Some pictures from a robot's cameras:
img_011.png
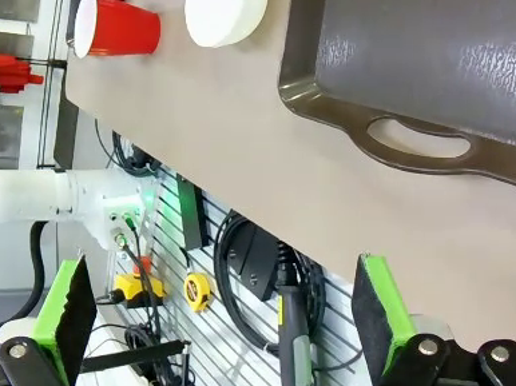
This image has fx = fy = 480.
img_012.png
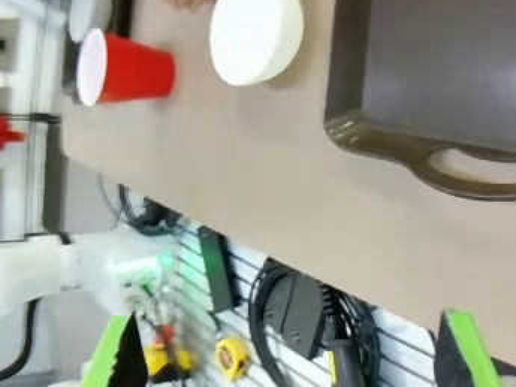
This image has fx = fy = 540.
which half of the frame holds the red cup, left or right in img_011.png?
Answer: Left
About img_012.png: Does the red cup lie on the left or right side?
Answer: Left
